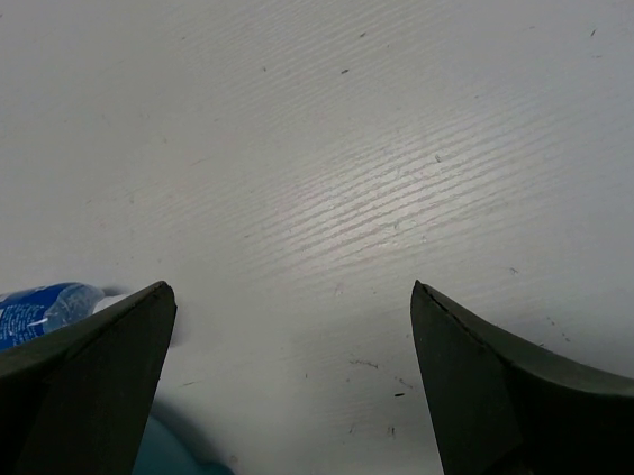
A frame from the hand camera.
Is the spot at (370, 101) or is the spot at (106, 293) the farther one from the camera? Tell me briefly. That would be the spot at (106, 293).
Is the spot at (362, 162) or is the spot at (571, 189) the farther one from the camera? Tell me briefly. That would be the spot at (362, 162).
Is the spot at (157, 473) or is the spot at (196, 289) the farther one from the camera? Tell me briefly. That would be the spot at (196, 289).
The spot at (106, 293) from the spot at (196, 289), distance? Tell me briefly. It comes to 7.5 cm.
Is the gap between the camera and the spot at (500, 69) smaller than 14 cm? no
What's the as-the-crow-flies distance from the spot at (370, 101) to the spot at (362, 162)? Tell me briefly. About 3.3 cm apart.
